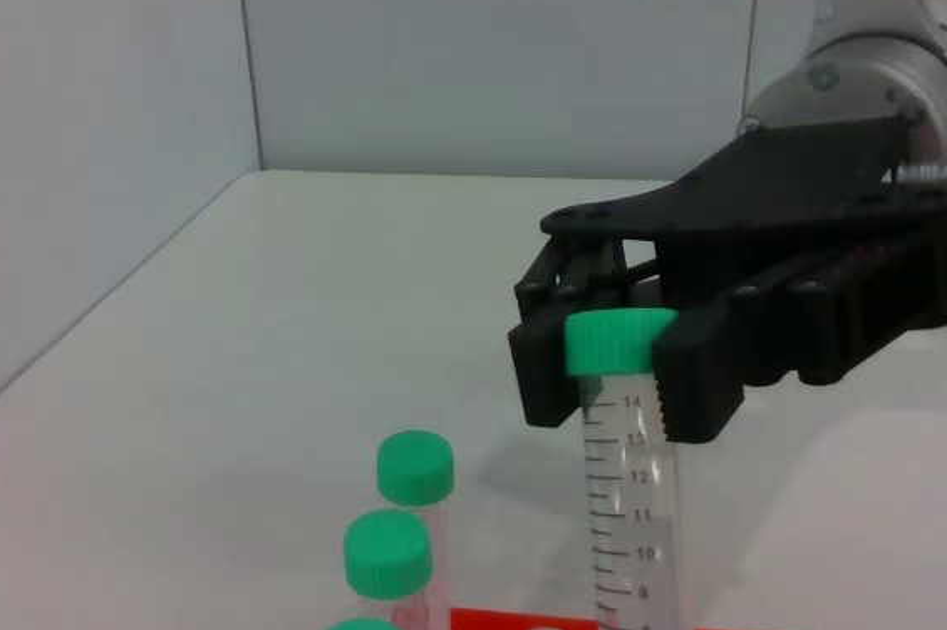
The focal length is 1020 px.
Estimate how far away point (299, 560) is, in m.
0.403
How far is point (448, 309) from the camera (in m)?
0.595
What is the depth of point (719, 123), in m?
0.761
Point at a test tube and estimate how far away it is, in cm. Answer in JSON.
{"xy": [386, 542], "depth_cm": 23.8}
